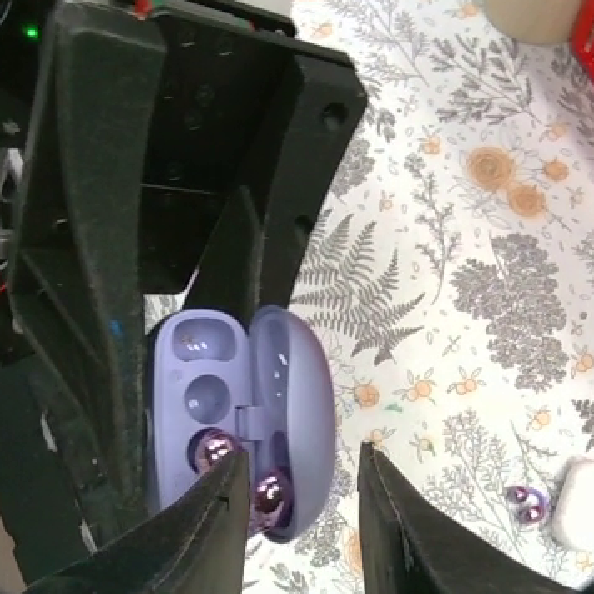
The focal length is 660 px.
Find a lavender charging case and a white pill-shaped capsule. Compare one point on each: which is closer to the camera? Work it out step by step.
Lavender charging case: at (259, 387), depth ≈ 17.4 cm
White pill-shaped capsule: at (588, 504), depth ≈ 46.5 cm
Comparison: 17.4 < 46.5
Answer: lavender charging case
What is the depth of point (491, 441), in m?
0.500
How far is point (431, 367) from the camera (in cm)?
51.2
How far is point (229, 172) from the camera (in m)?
0.194
